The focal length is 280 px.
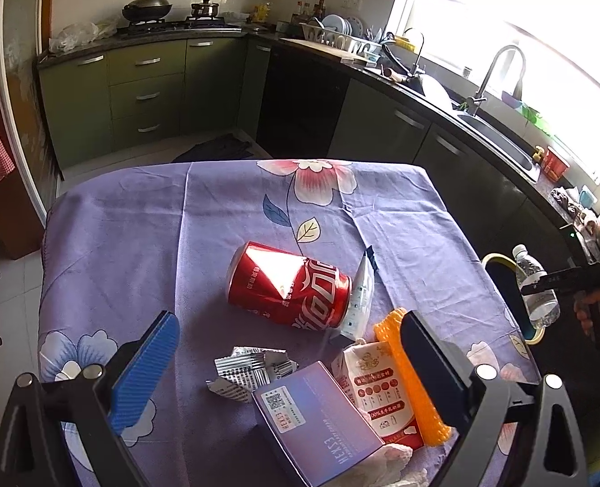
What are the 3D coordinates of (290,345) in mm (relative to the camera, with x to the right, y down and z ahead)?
(-8, 100, 258)

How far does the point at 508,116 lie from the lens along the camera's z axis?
93.5 cm

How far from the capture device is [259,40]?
1.282 metres

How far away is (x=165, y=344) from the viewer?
0.309ft

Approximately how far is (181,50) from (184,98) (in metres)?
0.320

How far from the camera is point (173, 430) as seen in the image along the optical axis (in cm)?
17.6

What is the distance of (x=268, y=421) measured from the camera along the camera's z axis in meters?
0.142

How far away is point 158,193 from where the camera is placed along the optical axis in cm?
32.8

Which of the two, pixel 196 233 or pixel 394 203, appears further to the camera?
pixel 394 203

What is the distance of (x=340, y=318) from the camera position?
0.244m

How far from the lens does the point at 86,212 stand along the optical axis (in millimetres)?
273

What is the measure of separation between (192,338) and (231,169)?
9.74 inches

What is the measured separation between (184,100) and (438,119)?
4.666ft

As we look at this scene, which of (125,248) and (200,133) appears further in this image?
(200,133)

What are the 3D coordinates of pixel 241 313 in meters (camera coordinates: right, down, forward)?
(-0.059, 0.071, 0.268)

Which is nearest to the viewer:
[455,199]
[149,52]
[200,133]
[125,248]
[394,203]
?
[125,248]

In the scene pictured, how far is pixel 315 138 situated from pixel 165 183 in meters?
1.068

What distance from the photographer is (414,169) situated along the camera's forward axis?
1.709ft

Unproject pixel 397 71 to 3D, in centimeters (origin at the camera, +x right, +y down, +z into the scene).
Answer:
(45.9, -78.9, 104.7)

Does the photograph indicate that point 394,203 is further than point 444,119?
No

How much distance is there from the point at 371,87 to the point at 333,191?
75.0cm

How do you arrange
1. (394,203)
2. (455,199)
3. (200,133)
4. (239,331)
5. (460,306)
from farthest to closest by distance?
(200,133), (455,199), (394,203), (460,306), (239,331)

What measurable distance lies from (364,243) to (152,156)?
162.7 centimetres
